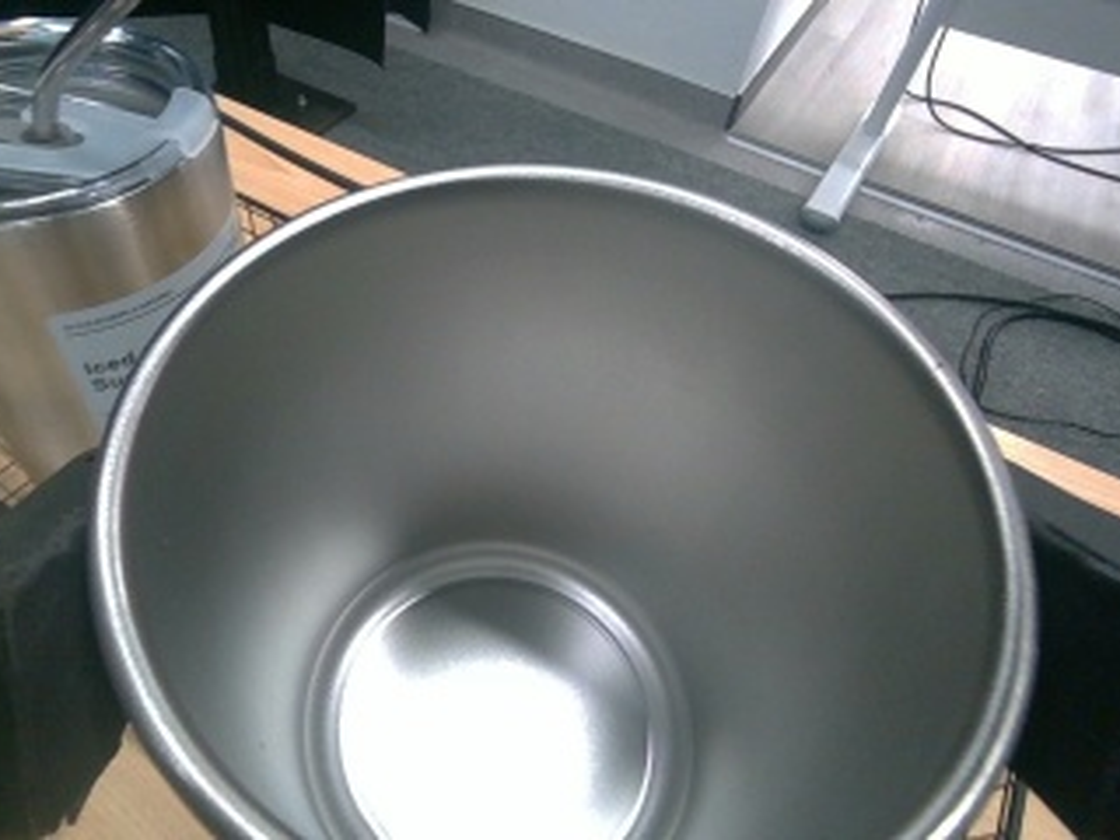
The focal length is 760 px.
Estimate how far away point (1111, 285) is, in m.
1.416
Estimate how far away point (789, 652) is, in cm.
8.7
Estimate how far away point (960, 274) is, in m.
1.413
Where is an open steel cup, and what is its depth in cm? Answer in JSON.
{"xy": [561, 526], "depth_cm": 11.0}
